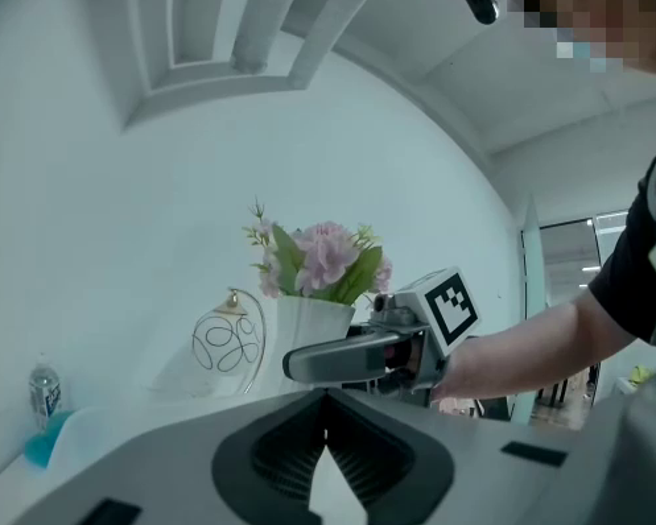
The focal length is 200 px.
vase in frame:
True
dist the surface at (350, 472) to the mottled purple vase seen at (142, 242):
Not in frame
